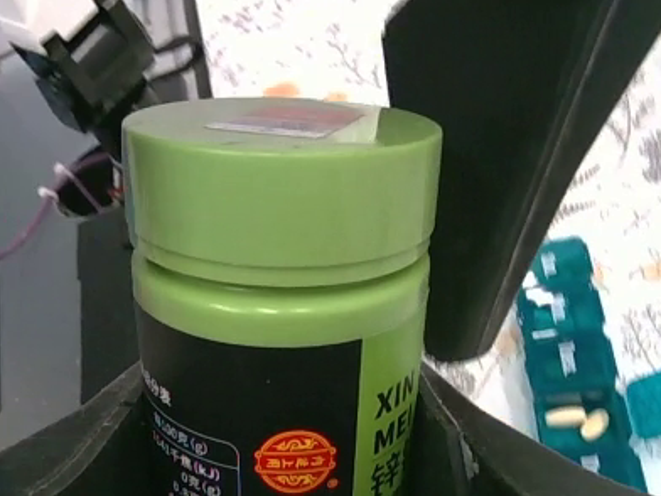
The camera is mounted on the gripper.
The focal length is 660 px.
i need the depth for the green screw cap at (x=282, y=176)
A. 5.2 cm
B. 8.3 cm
B. 8.3 cm
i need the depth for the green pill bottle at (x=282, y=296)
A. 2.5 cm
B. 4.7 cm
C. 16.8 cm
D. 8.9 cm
D. 8.9 cm
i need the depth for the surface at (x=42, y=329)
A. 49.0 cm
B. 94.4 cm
A. 49.0 cm
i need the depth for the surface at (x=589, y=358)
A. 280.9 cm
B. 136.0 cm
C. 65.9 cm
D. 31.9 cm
D. 31.9 cm
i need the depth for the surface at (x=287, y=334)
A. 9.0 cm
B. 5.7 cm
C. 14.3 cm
A. 9.0 cm
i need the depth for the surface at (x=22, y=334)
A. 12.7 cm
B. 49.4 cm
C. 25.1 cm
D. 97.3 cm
B. 49.4 cm
